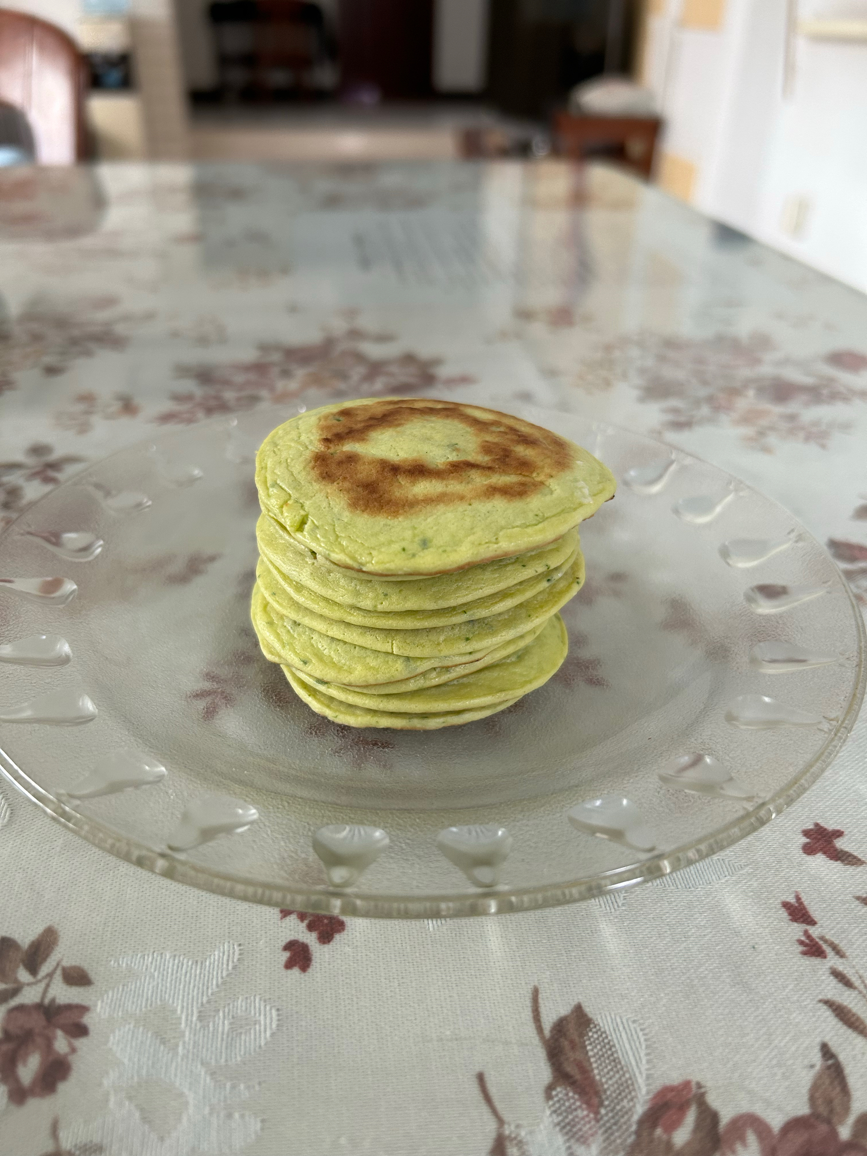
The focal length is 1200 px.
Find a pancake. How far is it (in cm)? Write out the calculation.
Position in the image: (422, 484)
Edges: (256, 477), (613, 491)
Size in pixels = sqrt((613 - 256)^2 + (491 - 477)^2) = 357 px
True size ≈ 10.1 cm
Depth = focal length * true size / size in pixels = 1200 * 10.1 / 357 = 33.9 cm
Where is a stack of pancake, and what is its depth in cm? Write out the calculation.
Position in the image: (417, 557)
Edges: (261, 644), (601, 463)
Size in pixels = sqrt((601 - 261)^2 + (644 - 463)^2) = 385 px
True size ≈ 10.9 cm
Depth = focal length * true size / size in pixels = 1200 * 10.9 / 385 = 34.0 cm
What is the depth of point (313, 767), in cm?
30.9
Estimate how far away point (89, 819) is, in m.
0.272
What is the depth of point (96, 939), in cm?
28.6
